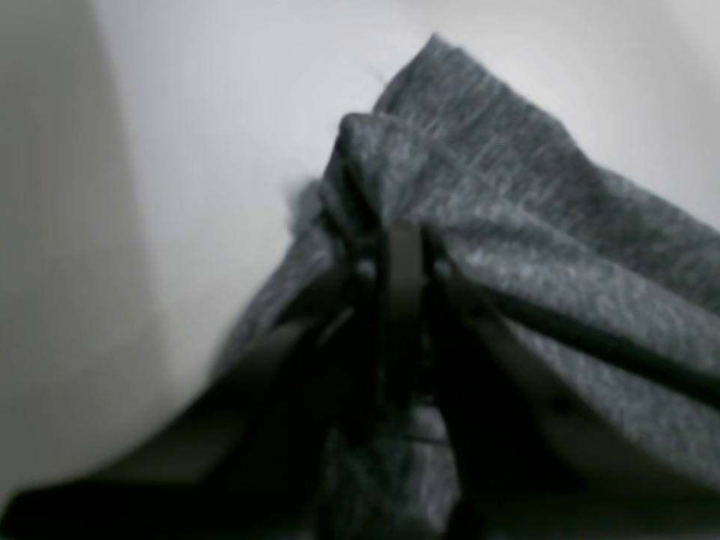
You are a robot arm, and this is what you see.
Question: How far does the camera sit from pixel (x=211, y=69)?
Answer: 0.148 m.

Question: Report the depth value at pixel (x=216, y=257).
Answer: 0.138 m.

Question: how far is it pixel (x=466, y=79) to pixel (x=178, y=282)
Answer: 0.121 m.

Question: depth from camera for pixel (x=517, y=76)
Answer: 0.164 m.

Question: Tell me the distance between the camera and pixel (x=178, y=282).
Answer: 0.135 m.

Question: In this picture, how far from the camera is pixel (x=96, y=106)?
Answer: 0.142 m.

Question: Pixel (x=466, y=79) — depth?
Answer: 0.145 m.

Question: depth from camera for pixel (x=300, y=118)
Answer: 0.150 m.

